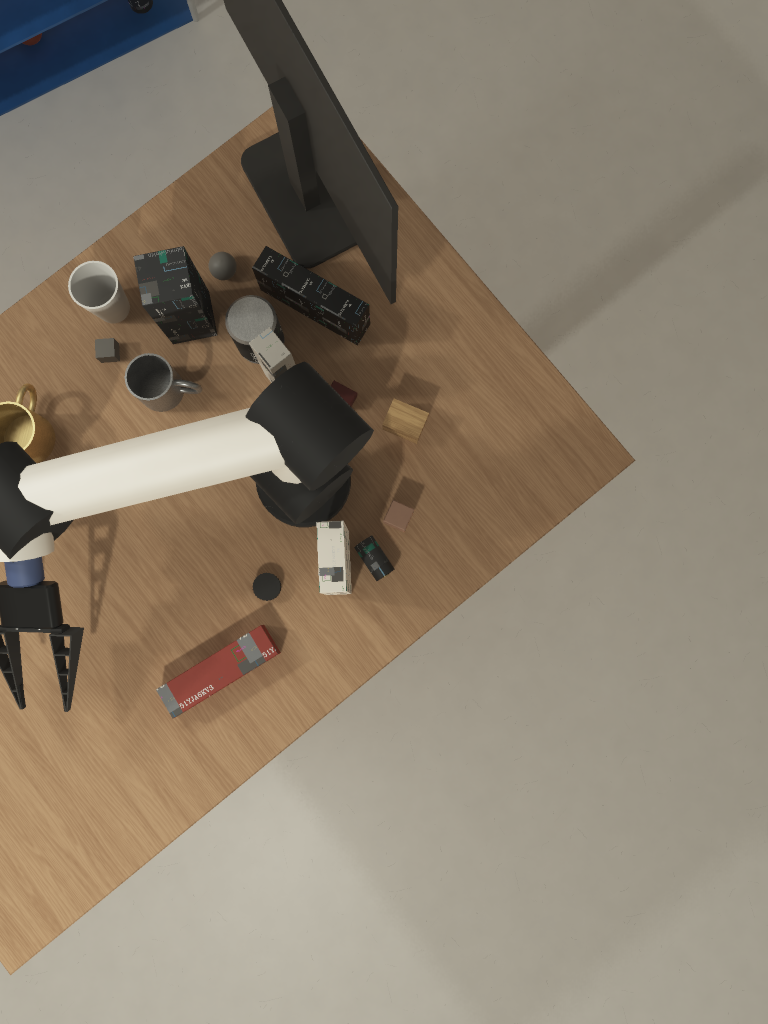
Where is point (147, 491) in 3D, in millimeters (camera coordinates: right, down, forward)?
(-294, -25, 1162)

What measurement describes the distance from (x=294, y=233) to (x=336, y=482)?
451 millimetres

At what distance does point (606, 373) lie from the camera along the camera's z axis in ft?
7.381

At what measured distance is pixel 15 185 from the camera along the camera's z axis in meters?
2.307

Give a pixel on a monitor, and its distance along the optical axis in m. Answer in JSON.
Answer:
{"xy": [310, 148], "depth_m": 1.284}

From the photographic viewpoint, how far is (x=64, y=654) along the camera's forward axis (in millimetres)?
1245

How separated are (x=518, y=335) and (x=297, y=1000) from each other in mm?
1570

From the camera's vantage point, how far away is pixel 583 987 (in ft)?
6.887

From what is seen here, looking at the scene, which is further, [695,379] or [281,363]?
[695,379]

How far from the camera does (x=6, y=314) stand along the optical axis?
1.454 meters

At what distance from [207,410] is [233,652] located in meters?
0.372

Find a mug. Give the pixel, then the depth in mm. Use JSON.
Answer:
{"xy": [155, 380], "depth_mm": 1437}

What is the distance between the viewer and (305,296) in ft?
4.448

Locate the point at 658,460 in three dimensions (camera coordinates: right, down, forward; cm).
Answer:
(65.4, -12.3, 222.6)

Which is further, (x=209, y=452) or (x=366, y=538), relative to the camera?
(x=366, y=538)

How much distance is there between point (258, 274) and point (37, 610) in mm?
570

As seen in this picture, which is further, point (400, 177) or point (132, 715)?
point (400, 177)

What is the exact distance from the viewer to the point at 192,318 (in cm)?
135.2

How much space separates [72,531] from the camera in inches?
55.79
